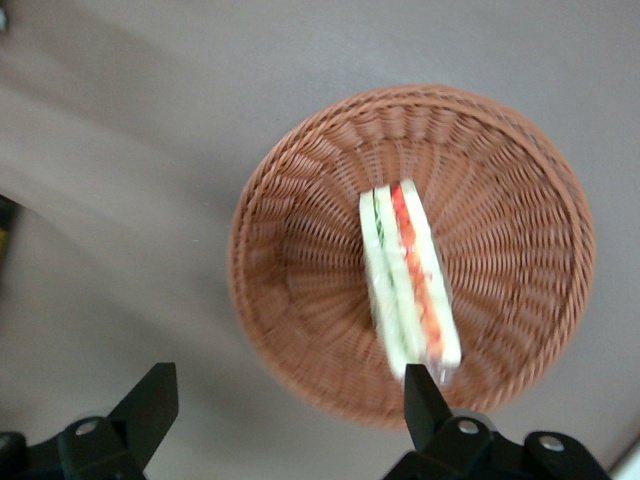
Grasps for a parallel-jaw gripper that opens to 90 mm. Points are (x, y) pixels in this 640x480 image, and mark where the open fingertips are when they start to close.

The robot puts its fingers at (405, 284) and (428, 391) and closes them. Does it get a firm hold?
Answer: No

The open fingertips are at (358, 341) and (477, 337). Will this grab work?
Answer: Yes

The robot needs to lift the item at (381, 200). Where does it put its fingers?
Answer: [[353, 317], [478, 313]]

